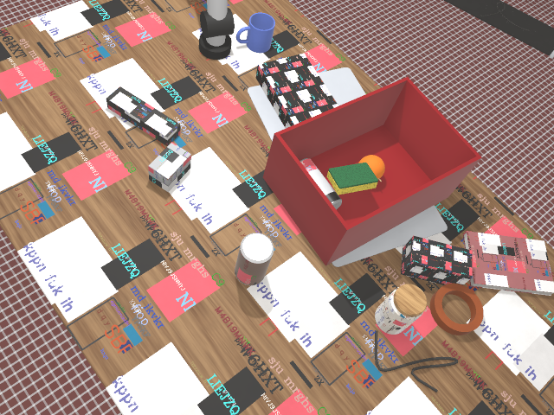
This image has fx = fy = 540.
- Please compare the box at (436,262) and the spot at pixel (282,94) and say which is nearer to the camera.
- the box at (436,262)
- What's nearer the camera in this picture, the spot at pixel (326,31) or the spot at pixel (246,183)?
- the spot at pixel (246,183)
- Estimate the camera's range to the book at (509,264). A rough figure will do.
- 1.2 m
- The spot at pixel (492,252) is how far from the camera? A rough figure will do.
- 1.3 m
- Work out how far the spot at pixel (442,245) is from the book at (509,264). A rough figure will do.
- 0.2 m
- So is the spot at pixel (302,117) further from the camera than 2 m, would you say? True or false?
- false
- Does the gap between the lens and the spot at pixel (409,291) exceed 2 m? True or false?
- false
